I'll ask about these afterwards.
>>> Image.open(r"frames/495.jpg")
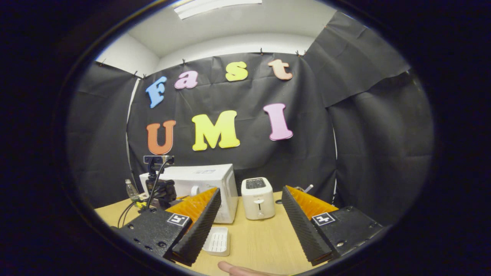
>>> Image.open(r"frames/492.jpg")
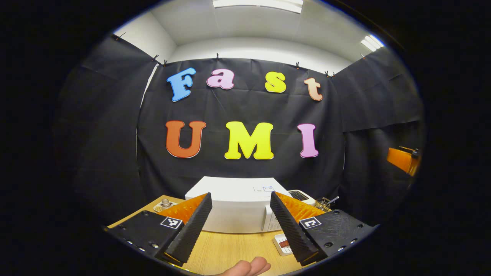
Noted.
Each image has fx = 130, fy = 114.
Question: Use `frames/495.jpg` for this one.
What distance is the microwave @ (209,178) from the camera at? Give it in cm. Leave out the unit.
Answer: 39.0

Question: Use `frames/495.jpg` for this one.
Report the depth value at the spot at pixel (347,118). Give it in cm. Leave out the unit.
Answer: 59.2

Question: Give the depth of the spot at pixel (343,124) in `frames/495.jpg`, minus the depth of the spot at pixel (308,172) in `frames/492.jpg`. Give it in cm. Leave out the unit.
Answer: -21.9

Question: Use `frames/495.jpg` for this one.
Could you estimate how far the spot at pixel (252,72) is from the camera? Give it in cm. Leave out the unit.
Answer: 93.0

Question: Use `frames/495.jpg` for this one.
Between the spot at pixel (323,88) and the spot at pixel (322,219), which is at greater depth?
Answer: spot at pixel (323,88)

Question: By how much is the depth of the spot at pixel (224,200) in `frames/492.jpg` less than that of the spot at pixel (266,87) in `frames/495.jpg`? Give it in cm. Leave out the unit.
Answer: 50.4

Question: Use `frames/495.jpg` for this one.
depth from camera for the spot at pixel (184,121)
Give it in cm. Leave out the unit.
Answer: 89.7

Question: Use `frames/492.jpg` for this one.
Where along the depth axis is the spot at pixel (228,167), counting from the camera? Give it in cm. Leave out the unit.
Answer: 84.8

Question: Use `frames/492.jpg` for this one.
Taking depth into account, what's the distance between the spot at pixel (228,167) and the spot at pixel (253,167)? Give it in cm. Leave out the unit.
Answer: 18.7

